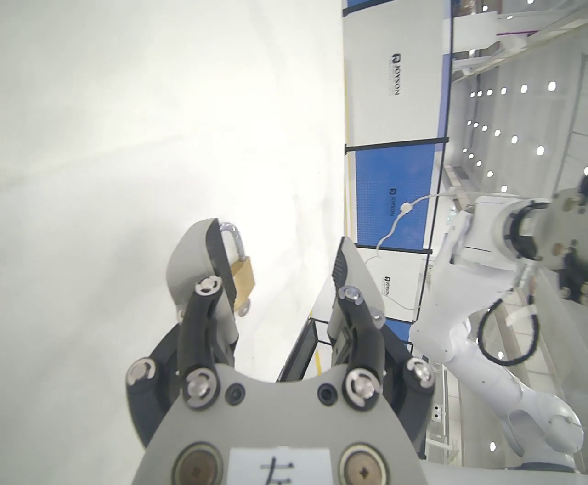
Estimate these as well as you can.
Looking at this photo, is point (376,205) farther from the camera than point (146,275)? True or false? Answer: True.
Taking point (409,95) as the closer one, how much farther is point (422,281)? Answer in a sentence. Answer: From the camera, point (422,281) is more distant than point (409,95) by 116 centimetres.
For the log: distance between point (116,39) and point (351,166)? Answer in a sentence. Answer: The distance from point (116,39) to point (351,166) is 327 centimetres.
how far away is point (409,95) from point (146,275)
Answer in a sentence. Answer: The actual distance between point (146,275) and point (409,95) is close to 311 centimetres.
how far away is point (294,138) from the camera in this shot
Answer in a sentence. Answer: The camera sees point (294,138) at a depth of 28 centimetres.
What distance separates point (351,166) from the camera? Answer in a sentence. Answer: From where the picture was taken, point (351,166) is about 305 centimetres away.
Could you work out the distance between point (376,205) and point (422,281)? Answer in a sentence. Answer: As the crow flies, point (376,205) to point (422,281) is 151 centimetres.
